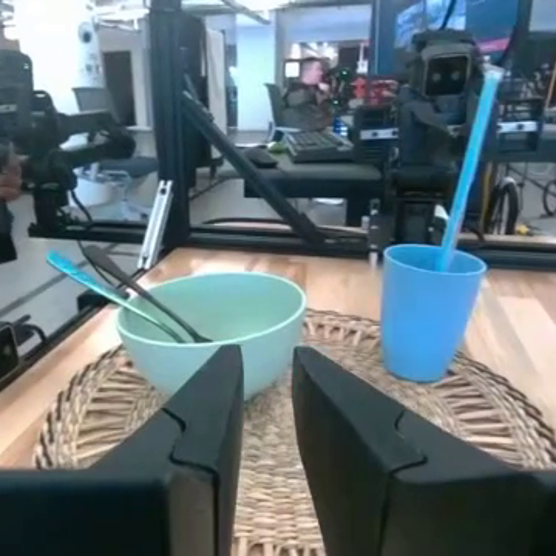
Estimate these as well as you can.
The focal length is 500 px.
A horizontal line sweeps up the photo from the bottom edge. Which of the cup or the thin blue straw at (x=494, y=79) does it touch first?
the cup
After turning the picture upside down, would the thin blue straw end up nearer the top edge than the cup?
no
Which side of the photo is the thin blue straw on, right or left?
right
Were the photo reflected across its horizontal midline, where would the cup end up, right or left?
right
